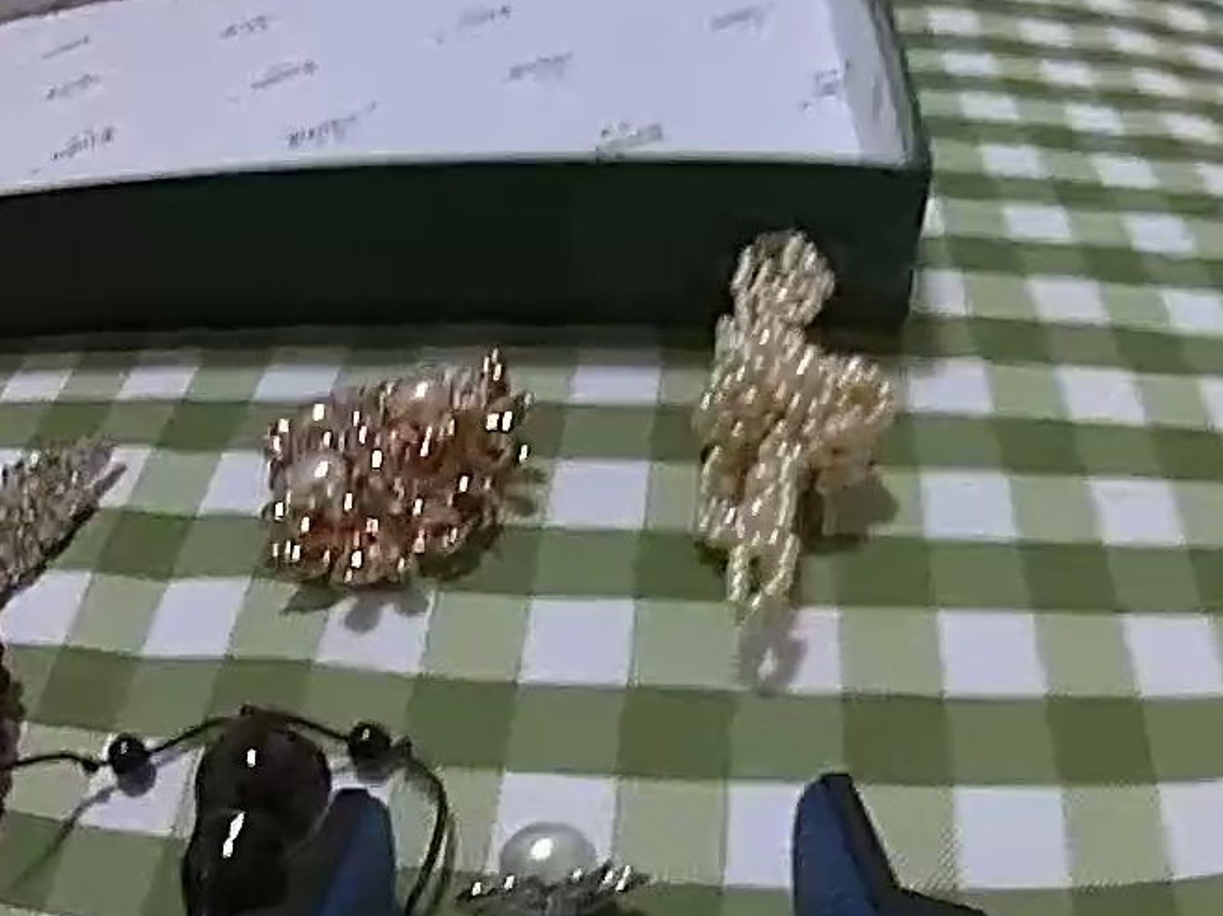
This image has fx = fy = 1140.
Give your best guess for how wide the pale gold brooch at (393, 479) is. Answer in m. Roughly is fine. 0.04 m
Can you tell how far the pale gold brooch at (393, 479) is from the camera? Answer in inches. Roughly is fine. 7 in
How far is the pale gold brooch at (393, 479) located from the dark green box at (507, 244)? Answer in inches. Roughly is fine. 2 in
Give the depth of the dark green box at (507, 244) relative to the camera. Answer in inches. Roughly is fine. 8 in
